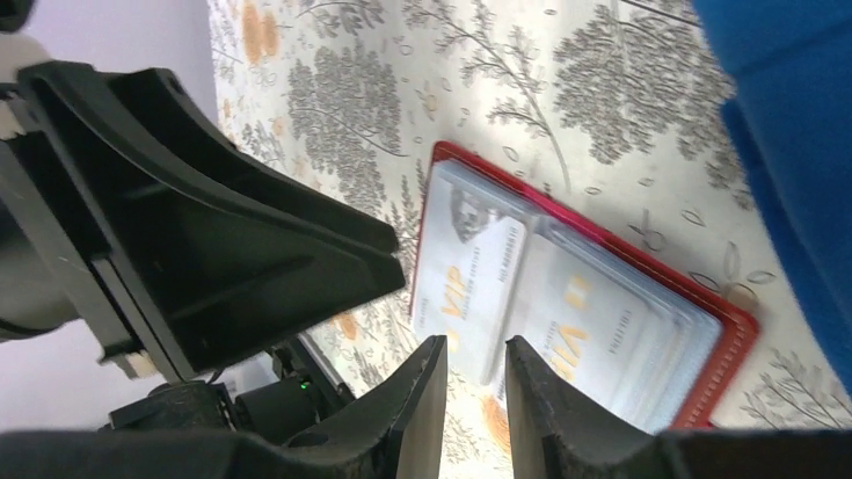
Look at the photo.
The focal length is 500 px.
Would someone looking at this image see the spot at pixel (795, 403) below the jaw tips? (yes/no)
yes
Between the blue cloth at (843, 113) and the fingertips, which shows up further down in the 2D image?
the fingertips
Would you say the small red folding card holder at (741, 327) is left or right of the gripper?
right
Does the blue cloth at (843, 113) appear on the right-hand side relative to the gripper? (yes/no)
yes
